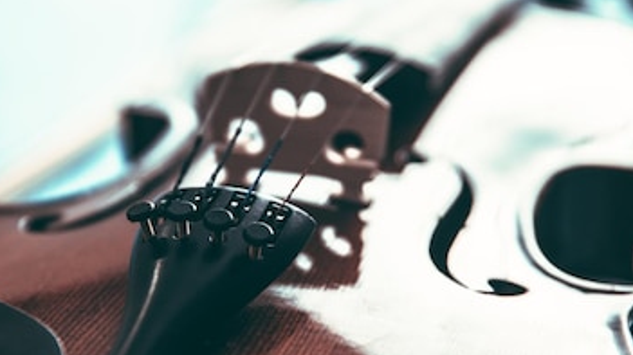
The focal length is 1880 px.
Judging by eye, the violin bridge is 15.6 inches from the camera.
Straight-line distance, the violin bridge at (309,119) to the point at (583,98): 3.7 inches.
Relative to the camera, the point at (419,296) sits at a depth of 13.6 inches.
The camera sees the point at (583,98) at a depth of 18.1 inches.
